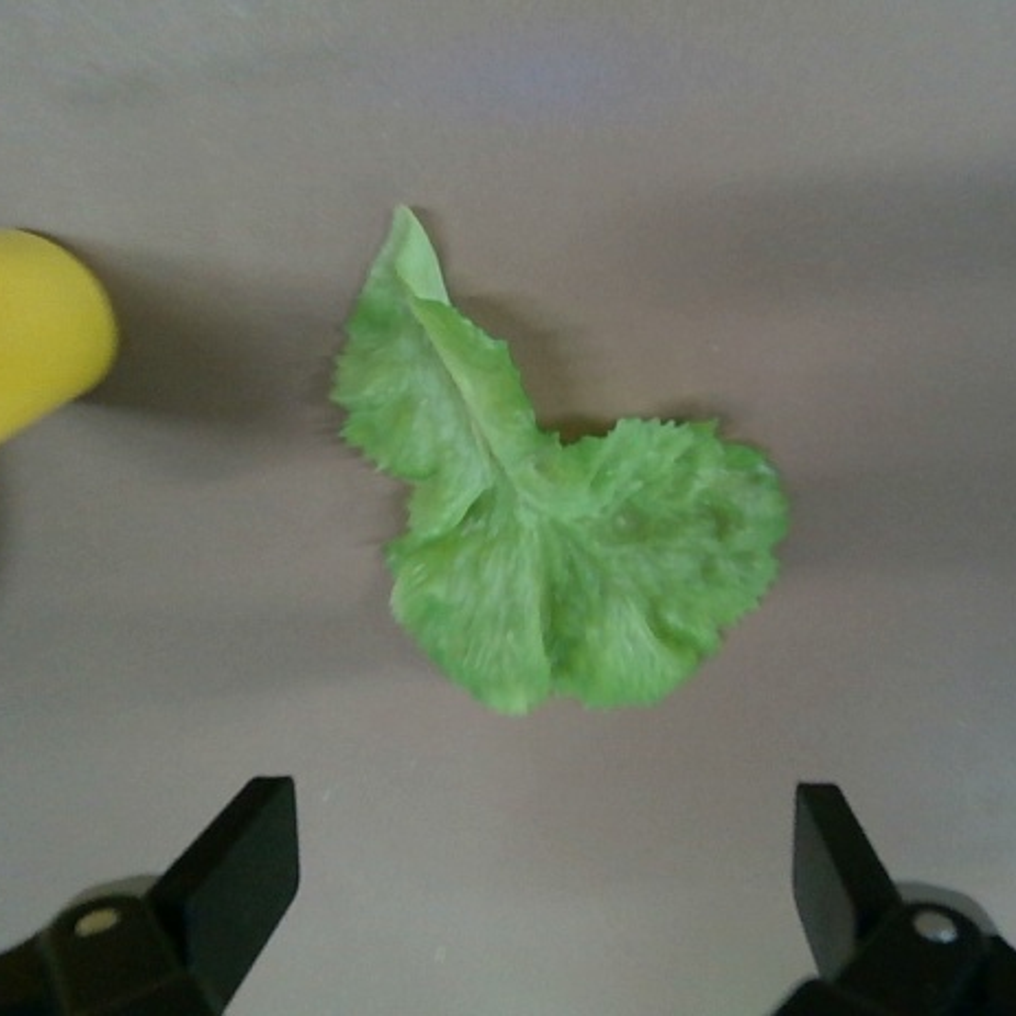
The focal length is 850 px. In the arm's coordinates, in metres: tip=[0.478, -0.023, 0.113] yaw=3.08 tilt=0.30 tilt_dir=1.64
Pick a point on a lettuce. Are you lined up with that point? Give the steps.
Lettuce: pixel (560, 558)
Spot straight below the gripper: (555, 548)
Error right in the picture: about 0.001 m
Error up in the picture: about -0.004 m
Picture right, in the arm's axes = (cos(yaw), sin(yaw)) = (cos(3.08), sin(3.08)) = (-0.998, 0.062)
Picture up, in the arm's axes = (-sin(yaw), cos(yaw)) = (-0.062, -0.998)
Move = error right * picture right + error up * picture up = 0.001 * (-0.998, 0.062) + (-0.004) * (-0.062, -0.998) = (-0.001, 0.004) m
New position = tip + move = (0.478, -0.023) + (-0.001, 0.004) = (0.477, -0.019) m
Distance to move = sqrt((-0.001)^2 + 0.004^2) = 0.004 m
Lined up (within 0.02 m)? 0.004 < 0.02, so yes
